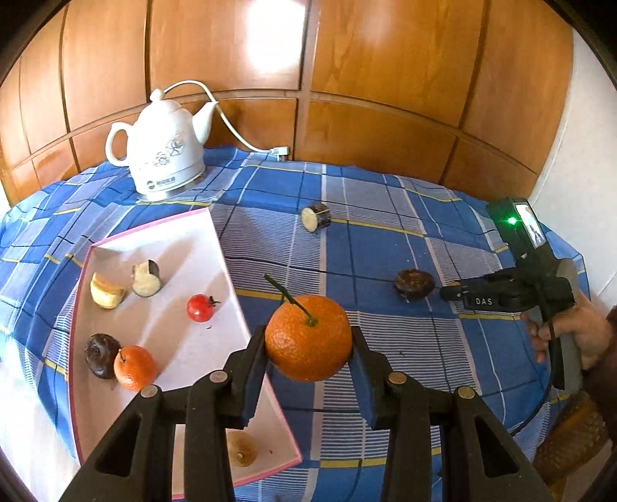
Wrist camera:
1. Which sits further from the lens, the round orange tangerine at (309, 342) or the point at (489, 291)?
The point at (489, 291) is further.
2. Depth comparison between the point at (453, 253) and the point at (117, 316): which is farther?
The point at (453, 253) is further away.
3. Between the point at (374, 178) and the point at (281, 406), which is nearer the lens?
The point at (281, 406) is the nearer one.
